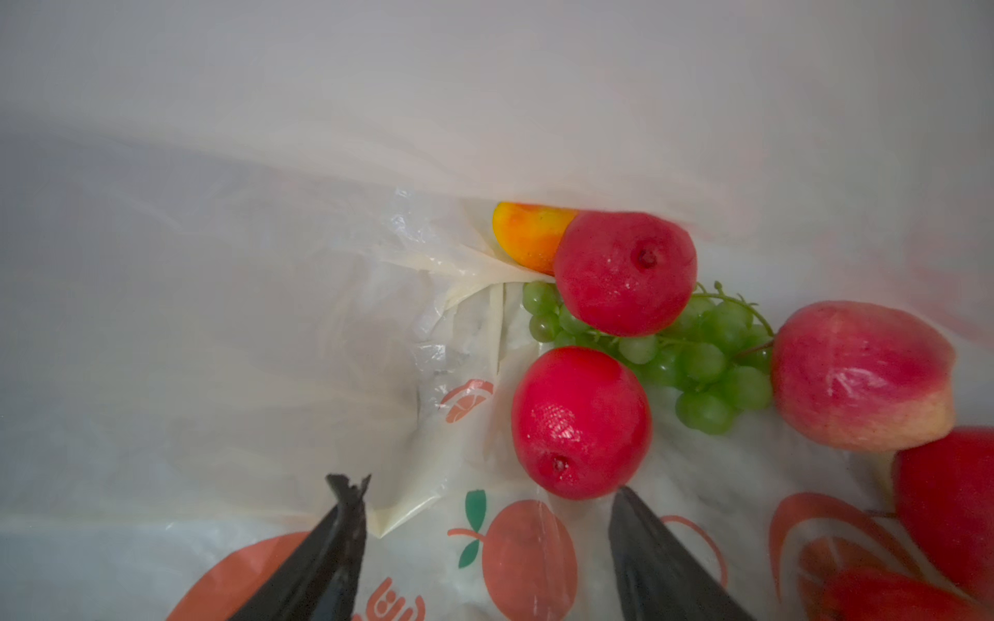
[request] Seen from the camera, to align the gripper with the red apple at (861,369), should I move the red apple right or left?
[reply] Left.
[request] If the red apple should be pushed toward the red fruit at (626,257), do the fingers go on its right or left side in the camera image?
[reply] Right.
[request] Rotate this image 180 degrees: would the red apple then appear higher than the red fruit at (626,257)?
[reply] Yes.
